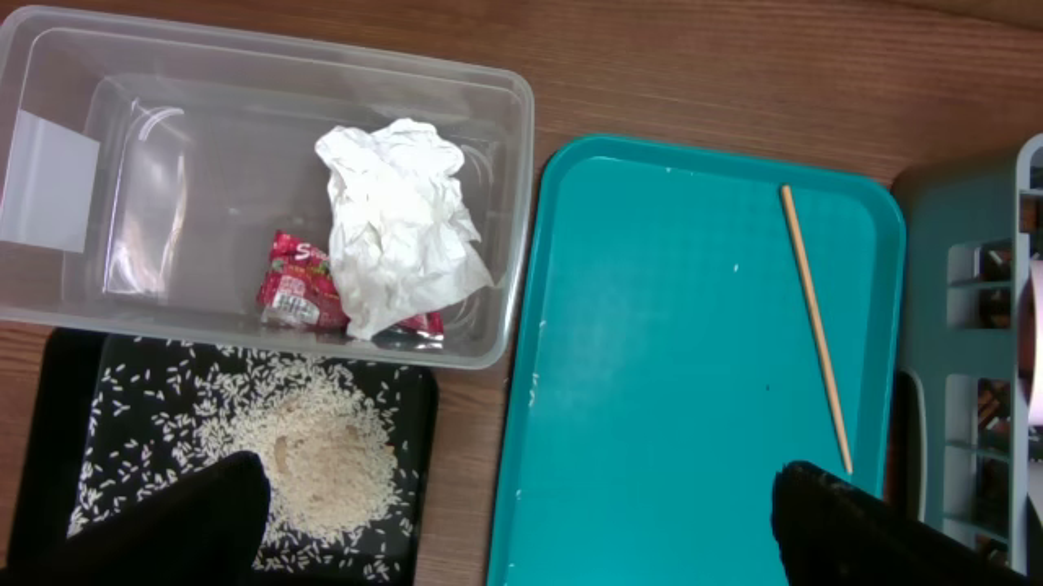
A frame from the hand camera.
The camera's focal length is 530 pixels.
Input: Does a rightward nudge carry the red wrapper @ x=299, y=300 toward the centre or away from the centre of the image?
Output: toward the centre
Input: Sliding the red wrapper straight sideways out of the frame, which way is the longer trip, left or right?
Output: right
